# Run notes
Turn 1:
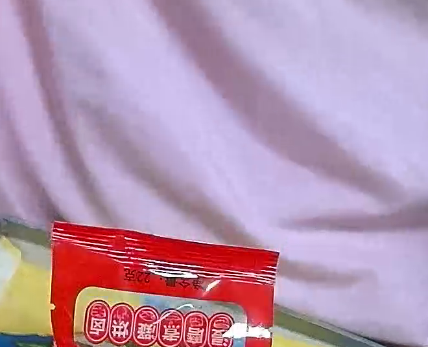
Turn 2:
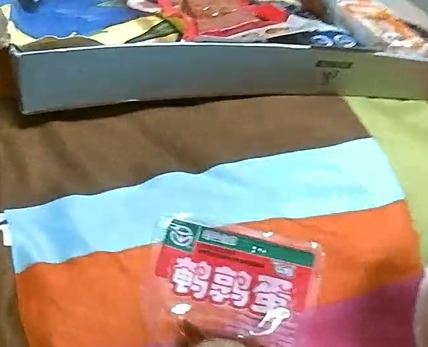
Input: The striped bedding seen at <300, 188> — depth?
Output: ~22.8 centimeters.
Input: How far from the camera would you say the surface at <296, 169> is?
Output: ~23.7 centimeters.
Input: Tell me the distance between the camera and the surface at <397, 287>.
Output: ~21.4 centimeters.
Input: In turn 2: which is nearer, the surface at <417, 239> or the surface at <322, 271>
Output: The surface at <322, 271>.
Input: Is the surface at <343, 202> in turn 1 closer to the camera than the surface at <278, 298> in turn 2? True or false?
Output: False.
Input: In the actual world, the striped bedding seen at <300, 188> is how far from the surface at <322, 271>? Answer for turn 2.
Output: ~4.7 centimeters.
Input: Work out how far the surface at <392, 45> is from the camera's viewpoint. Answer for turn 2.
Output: ~28.5 centimeters.
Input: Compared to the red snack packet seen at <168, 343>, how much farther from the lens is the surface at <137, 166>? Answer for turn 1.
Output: ~18.1 centimeters.
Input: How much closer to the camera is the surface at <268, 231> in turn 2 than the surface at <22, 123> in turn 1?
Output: 10.5 centimeters.
